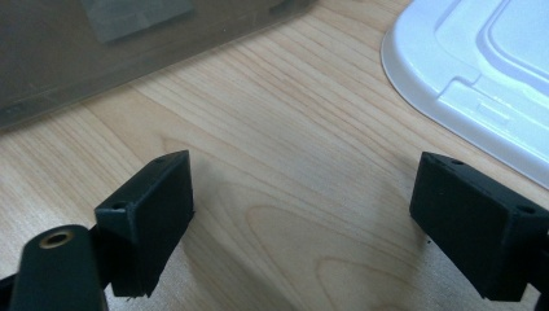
Give me the depth of pixel (148, 259).
1: 6.5 cm
2: 2.1 cm
3: 3.7 cm
-> 1
How far off is pixel (39, 110) from whoever took this picture?
1: 5.8 cm
2: 12.3 cm
-> 2
Work out how far pixel (104, 103) is from the camera's viewpoint.
1: 8.5 cm
2: 12.5 cm
3: 18.4 cm
4: 5.7 cm
-> 2
What's the camera's distance to pixel (260, 47)?
1: 14.0 cm
2: 26.9 cm
3: 7.3 cm
-> 1
Pixel (148, 259) from pixel (260, 47), distance?
1: 11.0 cm
2: 29.0 cm
3: 6.8 cm
4: 17.9 cm
-> 1
